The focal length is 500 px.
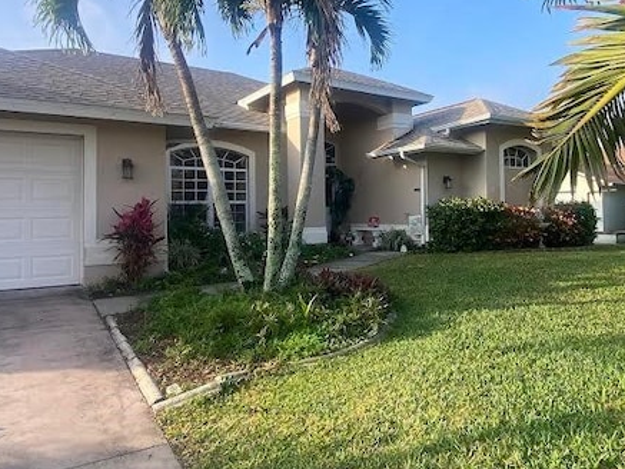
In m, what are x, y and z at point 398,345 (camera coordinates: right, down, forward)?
(0.89, 1.13, 5.25)

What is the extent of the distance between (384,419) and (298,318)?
2.21 m

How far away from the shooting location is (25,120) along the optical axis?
28.0ft

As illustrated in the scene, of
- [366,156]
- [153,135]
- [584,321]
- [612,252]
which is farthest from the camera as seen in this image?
[366,156]

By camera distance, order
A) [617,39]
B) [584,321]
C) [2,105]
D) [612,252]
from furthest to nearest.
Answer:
1. [612,252]
2. [2,105]
3. [584,321]
4. [617,39]

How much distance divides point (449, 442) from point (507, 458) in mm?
362

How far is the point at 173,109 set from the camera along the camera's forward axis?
1086 centimetres

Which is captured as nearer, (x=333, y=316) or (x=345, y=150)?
(x=333, y=316)

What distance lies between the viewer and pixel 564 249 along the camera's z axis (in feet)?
42.5

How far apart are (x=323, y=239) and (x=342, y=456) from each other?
10.4 meters

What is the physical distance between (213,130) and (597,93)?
10039 millimetres

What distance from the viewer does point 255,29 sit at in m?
7.31

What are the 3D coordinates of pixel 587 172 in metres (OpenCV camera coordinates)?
(1.99, -0.45, 3.54)

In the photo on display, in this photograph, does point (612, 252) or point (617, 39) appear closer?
point (617, 39)

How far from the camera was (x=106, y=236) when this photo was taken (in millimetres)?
9137

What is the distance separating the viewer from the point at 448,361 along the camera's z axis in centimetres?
460

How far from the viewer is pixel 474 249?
1264cm

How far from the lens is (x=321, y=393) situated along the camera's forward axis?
426cm

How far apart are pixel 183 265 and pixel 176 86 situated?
5150 mm

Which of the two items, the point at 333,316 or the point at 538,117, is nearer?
the point at 538,117

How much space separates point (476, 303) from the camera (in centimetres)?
667

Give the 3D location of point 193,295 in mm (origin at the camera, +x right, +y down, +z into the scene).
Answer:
(-1704, 861, 7419)

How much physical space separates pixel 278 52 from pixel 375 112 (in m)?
8.67
